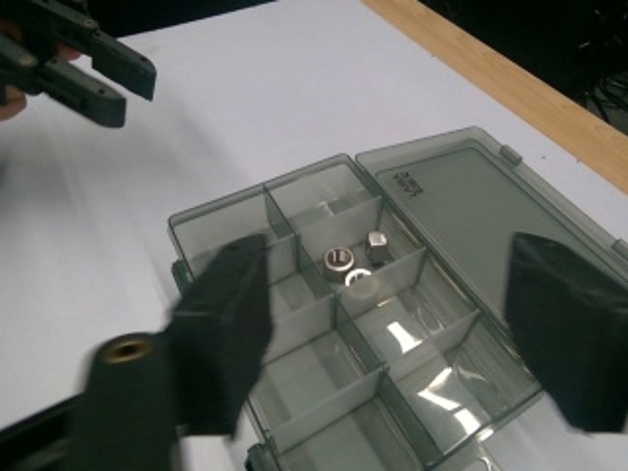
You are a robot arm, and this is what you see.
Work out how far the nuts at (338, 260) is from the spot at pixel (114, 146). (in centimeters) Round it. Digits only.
23
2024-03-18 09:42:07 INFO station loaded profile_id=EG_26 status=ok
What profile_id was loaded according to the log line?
EG_26
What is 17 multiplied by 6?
102
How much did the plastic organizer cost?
The photo can't show that
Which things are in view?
A clear plastic compartment box with its lid open, some small shiny metal pieces, dark gripper jaws and a pale table surface with a wooden edge.
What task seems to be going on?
Grippers seem to be getting ready to pick up or sort small metal parts.
